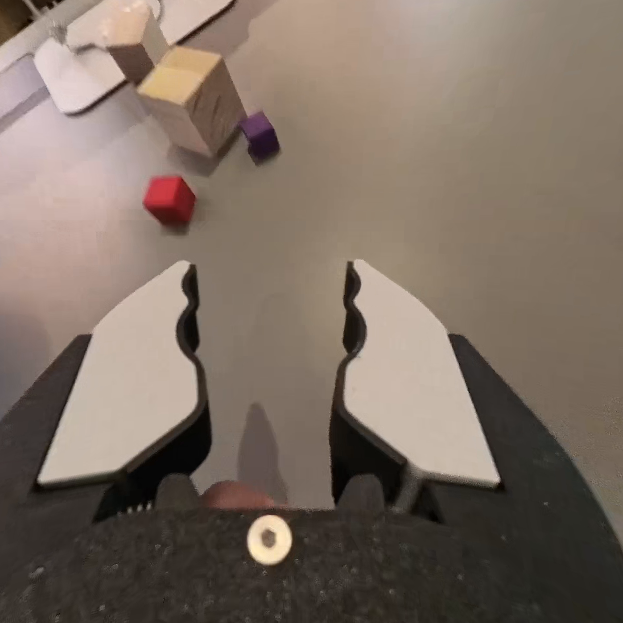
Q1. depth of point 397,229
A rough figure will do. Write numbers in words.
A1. twenty-three centimetres

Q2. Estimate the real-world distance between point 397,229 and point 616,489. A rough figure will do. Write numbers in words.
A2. sixteen centimetres

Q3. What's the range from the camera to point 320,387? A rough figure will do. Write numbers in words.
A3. twenty centimetres

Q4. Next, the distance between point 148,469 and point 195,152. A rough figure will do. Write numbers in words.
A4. twenty-eight centimetres

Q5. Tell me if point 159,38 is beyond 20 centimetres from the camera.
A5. yes

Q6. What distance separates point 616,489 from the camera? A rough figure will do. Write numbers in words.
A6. seventeen centimetres

